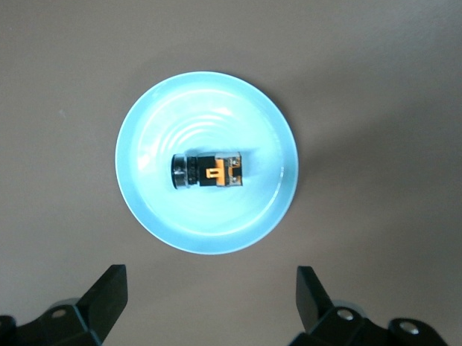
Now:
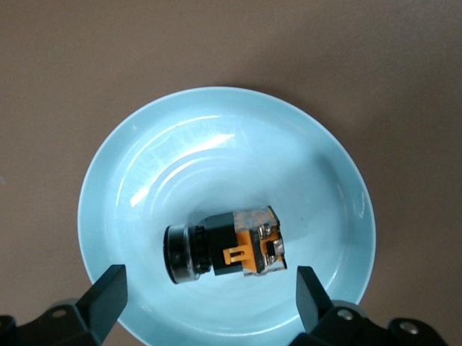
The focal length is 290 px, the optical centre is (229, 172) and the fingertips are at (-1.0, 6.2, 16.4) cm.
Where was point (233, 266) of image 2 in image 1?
[211, 180]
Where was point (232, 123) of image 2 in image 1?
[222, 96]
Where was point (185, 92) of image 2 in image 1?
[195, 73]
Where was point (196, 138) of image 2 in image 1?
[198, 103]
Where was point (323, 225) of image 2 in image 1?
[269, 169]
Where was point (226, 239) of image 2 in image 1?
[208, 163]
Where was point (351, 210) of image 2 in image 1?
[286, 162]
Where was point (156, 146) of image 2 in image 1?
[172, 104]
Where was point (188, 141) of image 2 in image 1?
[193, 104]
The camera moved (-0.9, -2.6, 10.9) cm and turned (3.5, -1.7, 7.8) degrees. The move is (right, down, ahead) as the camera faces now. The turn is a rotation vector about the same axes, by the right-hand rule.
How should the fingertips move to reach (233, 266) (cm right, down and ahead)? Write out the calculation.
In image 1: (211, 180)
Lens distortion: small
Without the rotation = (211, 180) rotated by (-3.5, 1.7, -7.8) degrees = (222, 199)
Shift in y = 199 - 266 = -67 px
Pixels from centre = 199 - 172 = 27 px
Depth = (focal length × move down - pixels from centre × move ahead) / shift = (290 × (-2.6) - 27 × 10.9) / (-67) = (-754 - 294.3) / (-67) = -1048.3 / (-67) = 15.6 cm
Right of the camera = (x - centre x) × depth / focal length = (233 - 229) × 15.6 / 290 = 0.2 cm
Down from the camera = (y - centre y) × depth / focal length = (266 - 172) × 15.6 / 290 = 5.1 cm
Offset = (right, down, depth) - fingertips = (0.2, 5.1, 15.6) - (-1.0, 6.2, 16.4) = (1.2, -1.1, -0.8) cm
Between the fingers? maybe
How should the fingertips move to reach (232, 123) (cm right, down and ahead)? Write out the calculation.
In image 1: (222, 96)
Lens distortion: small
Without the rotation = (222, 96) rotated by (-3.5, 1.7, -7.8) degrees = (222, 116)
Shift in x = 222 - 232 = -10 px
Pixels from centre = 222 - 229 = -7 px
Depth = (focal length × move right - pixels from centre × move ahead) / shift = (290 × (-0.9) - (-7) × 10.9) / (-10) = (-261 - (-76.3)) / (-10) = -184.7 / (-10) = 18.5 cm
Right of the camera = (x - centre x) × depth / focal length = (232 - 229) × 18.5 / 290 = 0.2 cm
Down from the camera = (y - centre y) × depth / focal length = (123 - 172) × 18.5 / 290 = -3.1 cm
Offset = (right, down, depth) - fingertips = (0.2, -3.1, 18.5) - (-1.0, 6.2, 16.4) = (1.2, -9.3, 2.1) cm
Between the fingers? no
